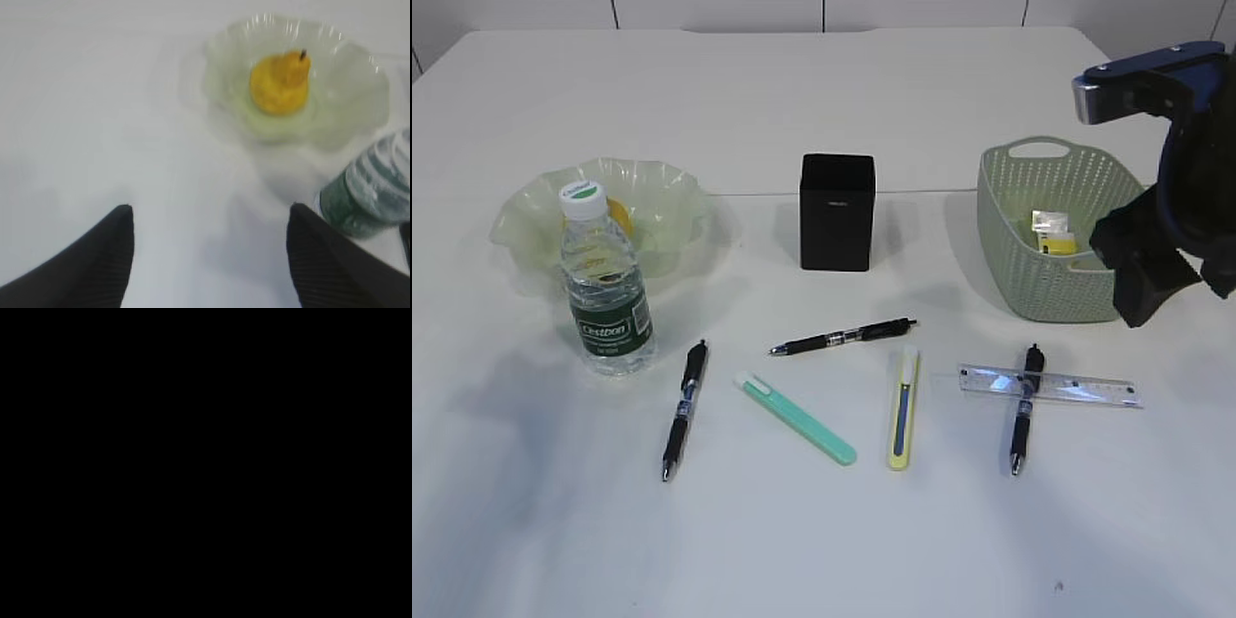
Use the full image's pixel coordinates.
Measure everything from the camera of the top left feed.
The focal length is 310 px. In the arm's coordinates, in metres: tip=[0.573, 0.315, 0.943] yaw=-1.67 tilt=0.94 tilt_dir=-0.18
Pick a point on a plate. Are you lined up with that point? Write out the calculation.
Plate: at (359, 84)
Going straight down, the gripper lands at: (183, 292)
Error right in the image: about 0.201 m
Error up in the image: about 0.232 m
Image right, in the arm's axes = (cos(yaw), sin(yaw)) = (cos(-1.67), sin(-1.67)) = (-0.099, -0.995)
Image up, in the arm's axes = (-sin(yaw), cos(yaw)) = (0.995, -0.099)
Move = error right * image right + error up * image up = 0.201 * (-0.099, -0.995) + 0.232 * (0.995, -0.099) = (0.211, -0.223) m
Target = tip + move = (0.573, 0.315) + (0.211, -0.223) = (0.784, 0.092) m
Distance to move = sqrt(0.211^2 + (-0.223)^2) = 0.307 m
Lined up (within 0.02 m)? 0.307 >= 0.02, so no
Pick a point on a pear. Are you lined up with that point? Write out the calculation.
Pear: at (280, 83)
Going straight down, the gripper lands at: (183, 292)
Error right in the image: about 0.093 m
Error up in the image: about 0.203 m
Image right, in the arm's axes = (cos(yaw), sin(yaw)) = (cos(-1.67), sin(-1.67)) = (-0.099, -0.995)
Image up, in the arm's axes = (-sin(yaw), cos(yaw)) = (0.995, -0.099)
Move = error right * image right + error up * image up = 0.093 * (-0.099, -0.995) + 0.203 * (0.995, -0.099) = (0.193, -0.113) m
Target = tip + move = (0.573, 0.315) + (0.193, -0.113) = (0.766, 0.202) m
Distance to move = sqrt(0.193^2 + (-0.113)^2) = 0.224 m
Lined up (within 0.02 m)? 0.224 >= 0.02, so no
